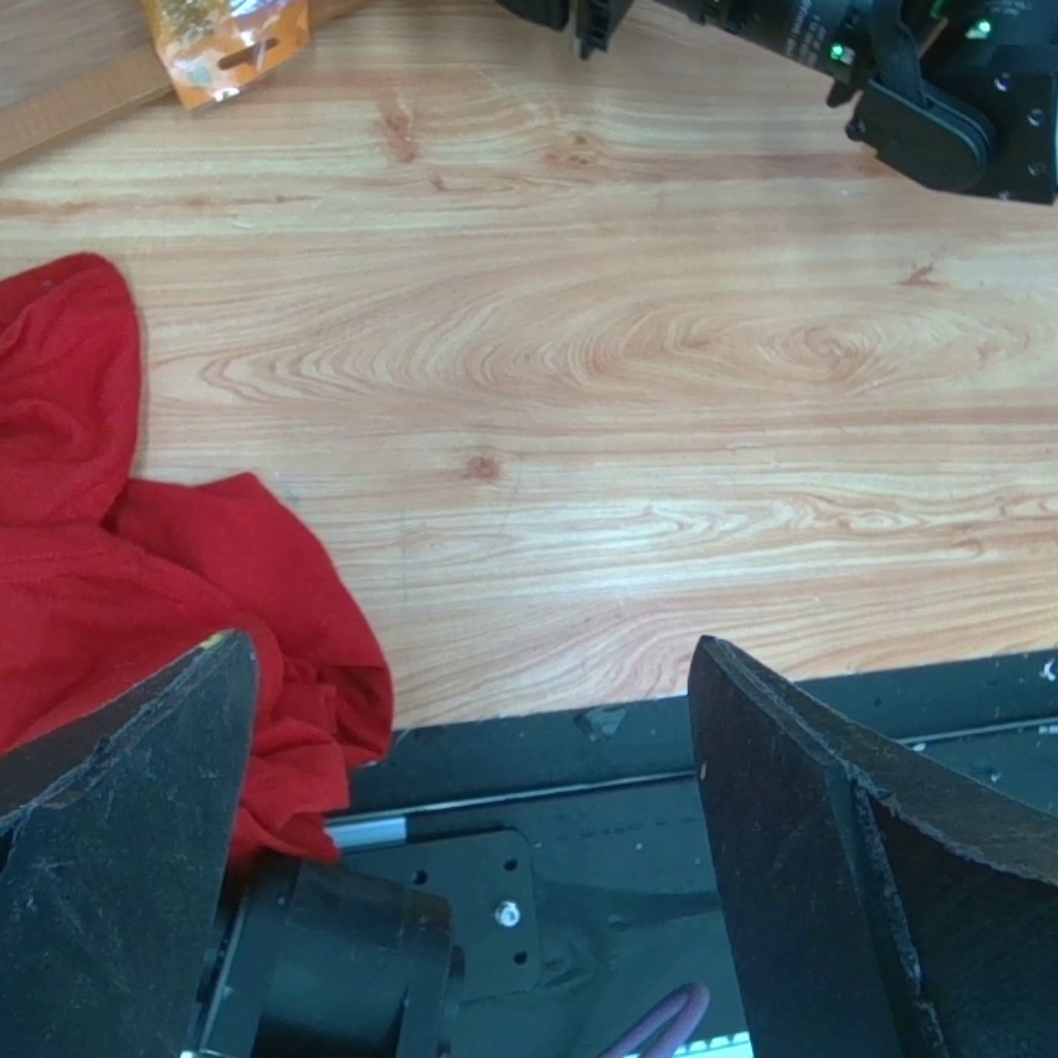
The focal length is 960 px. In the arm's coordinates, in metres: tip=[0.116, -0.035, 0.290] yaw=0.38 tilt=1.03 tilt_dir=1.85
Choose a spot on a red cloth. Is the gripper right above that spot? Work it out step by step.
Red cloth: pixel (44, 575)
Where the gripper would land: (376, 668)
Offset right in the image ≈ -0.127 m
Offset up in the image ≈ 0.033 m
Image right, in the arm's axes = (cos(yaw), sin(yaw)) = (cos(0.38), sin(0.38)) = (0.929, 0.371)
Image up, in the arm's axes = (-sin(yaw), cos(yaw)) = (-0.371, 0.929)
Move = offset right × image right + offset up × image up = -0.127 × (0.929, 0.371) + 0.033 × (-0.371, 0.929) = (-0.130, -0.016) m
Target = tip + move = (0.116, -0.035) + (-0.130, -0.016) = (-0.014, -0.051) m
Length of the move = √((-0.130)² + (-0.016)²) = 0.131 m
Lined up (within 0.02 m)? 0.131 ≥ 0.02, so no
